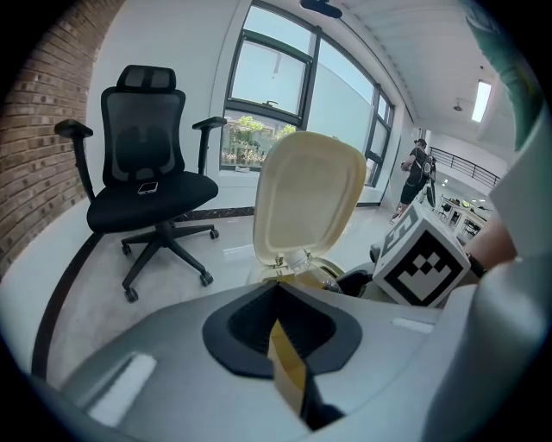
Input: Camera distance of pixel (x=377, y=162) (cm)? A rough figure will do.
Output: Somewhere near 239cm.
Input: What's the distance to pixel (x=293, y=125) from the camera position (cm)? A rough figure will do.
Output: Around 132cm.
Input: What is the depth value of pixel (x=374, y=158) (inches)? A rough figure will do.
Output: The depth is 90in.
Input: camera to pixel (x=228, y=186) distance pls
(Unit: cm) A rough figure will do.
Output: Approximately 104cm.
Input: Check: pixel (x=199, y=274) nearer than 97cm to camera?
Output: Yes.
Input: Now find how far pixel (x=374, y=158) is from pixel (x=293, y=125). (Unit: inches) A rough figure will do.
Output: Best guess: 86in.
